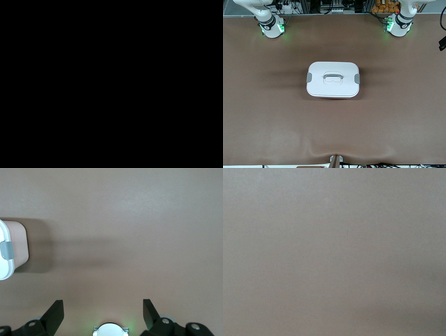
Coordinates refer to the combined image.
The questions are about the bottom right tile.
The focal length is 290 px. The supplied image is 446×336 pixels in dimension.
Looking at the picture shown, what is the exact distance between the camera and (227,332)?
1.989 ft

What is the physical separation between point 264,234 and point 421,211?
30.5cm

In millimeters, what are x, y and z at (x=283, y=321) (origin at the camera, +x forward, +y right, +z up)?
(596, -106, -145)

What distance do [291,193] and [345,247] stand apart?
146 mm

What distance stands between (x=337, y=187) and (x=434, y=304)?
297 millimetres

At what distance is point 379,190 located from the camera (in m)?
0.558

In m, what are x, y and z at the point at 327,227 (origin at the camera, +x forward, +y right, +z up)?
(0.571, -0.014, 0.046)

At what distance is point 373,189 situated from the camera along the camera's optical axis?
1.832 feet

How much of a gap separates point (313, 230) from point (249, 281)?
172 millimetres

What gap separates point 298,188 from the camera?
567 mm

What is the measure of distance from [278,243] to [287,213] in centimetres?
6.2

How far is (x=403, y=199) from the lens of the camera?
1.826ft

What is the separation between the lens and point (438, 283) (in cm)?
56.7

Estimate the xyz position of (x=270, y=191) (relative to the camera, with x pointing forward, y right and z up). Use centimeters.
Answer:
(57.1, -12.5, 11.6)

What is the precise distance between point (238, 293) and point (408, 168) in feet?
1.357

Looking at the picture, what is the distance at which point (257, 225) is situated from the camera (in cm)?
57.9

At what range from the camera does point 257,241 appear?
58.2 centimetres

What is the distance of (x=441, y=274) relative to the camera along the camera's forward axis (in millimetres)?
566
